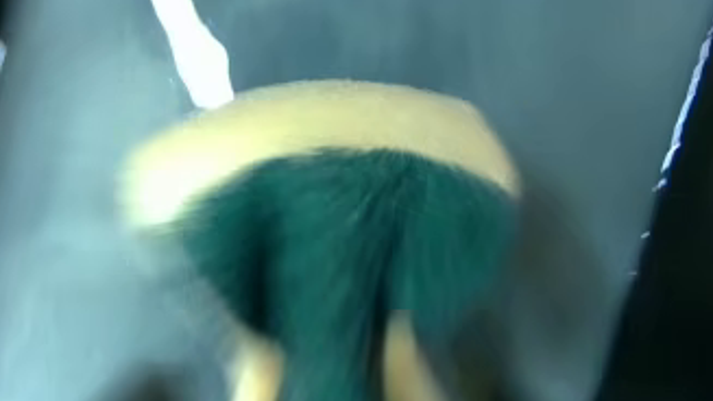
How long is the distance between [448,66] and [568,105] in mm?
29

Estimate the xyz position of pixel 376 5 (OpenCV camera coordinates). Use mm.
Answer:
(5, -47, 168)

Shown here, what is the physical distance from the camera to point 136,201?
0.583 ft

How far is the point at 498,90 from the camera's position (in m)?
0.17

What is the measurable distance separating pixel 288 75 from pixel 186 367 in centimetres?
7.8

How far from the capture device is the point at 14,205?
0.593 feet

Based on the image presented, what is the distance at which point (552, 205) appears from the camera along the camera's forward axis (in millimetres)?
169

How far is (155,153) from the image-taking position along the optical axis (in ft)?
0.58

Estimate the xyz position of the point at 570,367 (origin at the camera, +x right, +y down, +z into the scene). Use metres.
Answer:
(0.050, 0.039, 0.172)

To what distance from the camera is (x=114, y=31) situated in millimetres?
174

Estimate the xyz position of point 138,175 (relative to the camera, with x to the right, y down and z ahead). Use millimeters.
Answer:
(-55, -6, 177)

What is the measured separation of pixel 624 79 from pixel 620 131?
0.48 inches

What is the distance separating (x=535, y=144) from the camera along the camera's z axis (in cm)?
16.8

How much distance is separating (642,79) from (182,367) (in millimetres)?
132

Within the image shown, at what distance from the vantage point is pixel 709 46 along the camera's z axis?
0.16m

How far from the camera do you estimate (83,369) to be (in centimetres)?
18.3

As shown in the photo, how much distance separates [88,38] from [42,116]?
0.02 m

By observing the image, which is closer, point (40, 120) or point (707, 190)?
point (707, 190)

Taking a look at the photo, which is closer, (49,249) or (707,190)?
(707,190)
